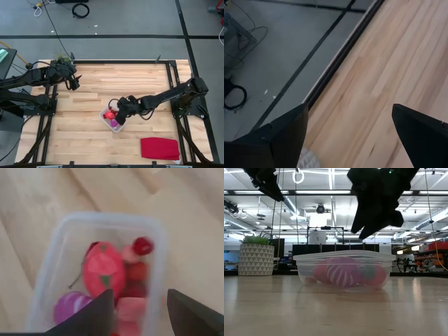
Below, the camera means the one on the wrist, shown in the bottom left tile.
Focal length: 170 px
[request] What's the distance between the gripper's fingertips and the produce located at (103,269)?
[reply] Around 7.0 cm
